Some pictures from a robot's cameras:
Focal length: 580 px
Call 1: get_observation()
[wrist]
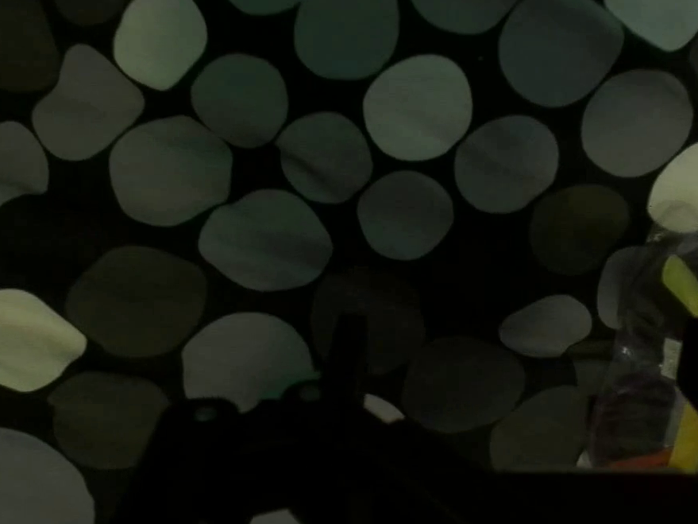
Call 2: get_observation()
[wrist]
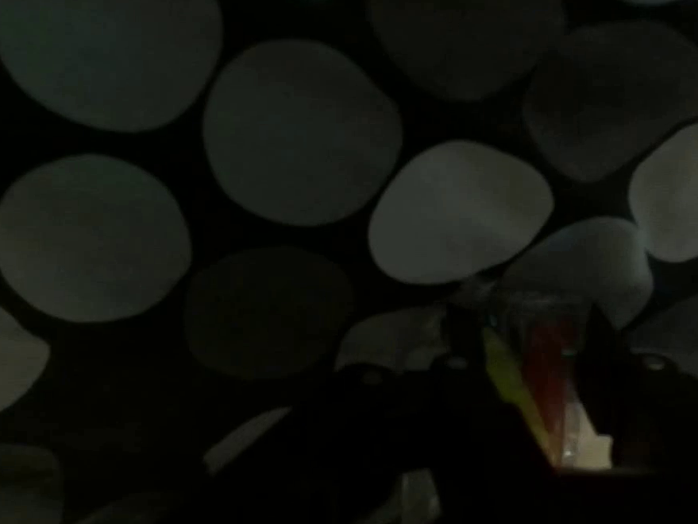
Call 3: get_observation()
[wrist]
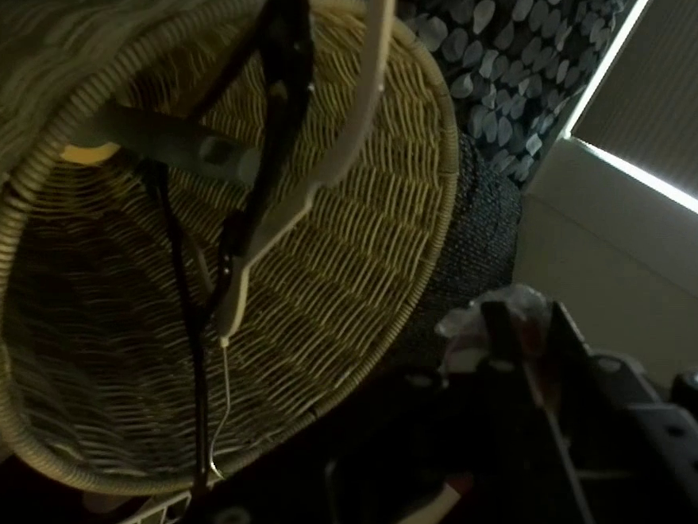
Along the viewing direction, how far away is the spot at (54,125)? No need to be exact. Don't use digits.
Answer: nineteen centimetres
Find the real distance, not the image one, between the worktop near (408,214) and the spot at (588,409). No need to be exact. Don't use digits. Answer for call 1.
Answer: thirteen centimetres
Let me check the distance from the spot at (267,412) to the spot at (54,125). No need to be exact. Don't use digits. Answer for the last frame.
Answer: twenty-five centimetres
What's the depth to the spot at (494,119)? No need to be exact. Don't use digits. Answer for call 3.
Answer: one hundred one centimetres
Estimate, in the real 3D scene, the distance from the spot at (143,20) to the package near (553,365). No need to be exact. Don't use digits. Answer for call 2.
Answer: twelve centimetres
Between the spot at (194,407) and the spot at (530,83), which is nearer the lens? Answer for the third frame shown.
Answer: the spot at (194,407)
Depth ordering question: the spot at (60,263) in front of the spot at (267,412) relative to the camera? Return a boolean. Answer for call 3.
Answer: false
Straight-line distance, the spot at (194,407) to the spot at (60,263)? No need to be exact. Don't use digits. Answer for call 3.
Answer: seventeen centimetres
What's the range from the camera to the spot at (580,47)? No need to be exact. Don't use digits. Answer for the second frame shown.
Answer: thirteen centimetres
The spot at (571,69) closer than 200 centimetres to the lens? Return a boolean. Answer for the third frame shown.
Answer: true
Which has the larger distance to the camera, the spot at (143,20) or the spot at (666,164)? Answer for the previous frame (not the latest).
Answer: the spot at (666,164)
